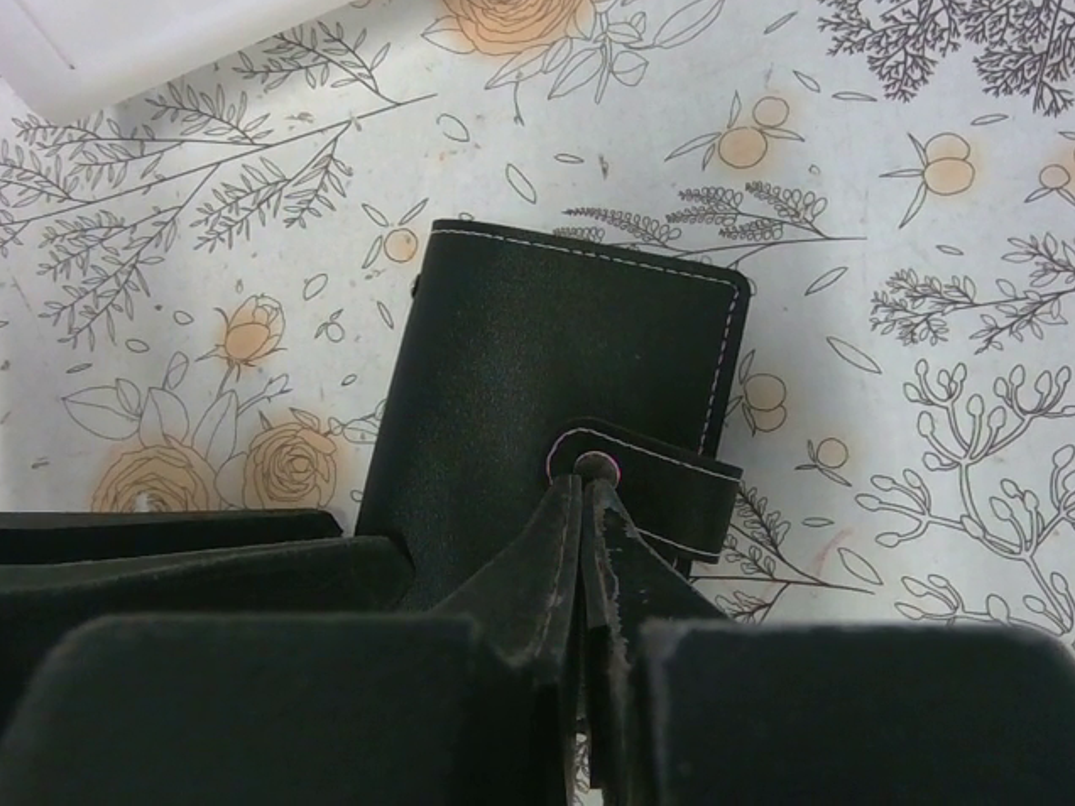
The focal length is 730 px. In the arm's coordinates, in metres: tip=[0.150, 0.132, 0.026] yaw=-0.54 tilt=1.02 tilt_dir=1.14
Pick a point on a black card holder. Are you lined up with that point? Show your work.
Black card holder: pixel (568, 328)
Where the gripper would land if lowered vertically: (603, 499)
Offset right in the picture ~ -0.005 m
Offset up in the picture ~ 0.038 m
Picture right, in the arm's axes = (cos(yaw), sin(yaw)) = (cos(-0.54), sin(-0.54)) = (0.858, -0.514)
Picture up, in the arm's axes = (-sin(yaw), cos(yaw)) = (0.514, 0.858)
Move = offset right * picture right + offset up * picture up = -0.005 * (0.858, -0.514) + 0.038 * (0.514, 0.858) = (0.015, 0.035) m
Goal = tip + move = (0.150, 0.132) + (0.015, 0.035) = (0.165, 0.167) m
Length of the move = sqrt(0.015**2 + 0.035**2) = 0.038 m
Lined up (within 0.02 m)? 0.038 >= 0.02, so no
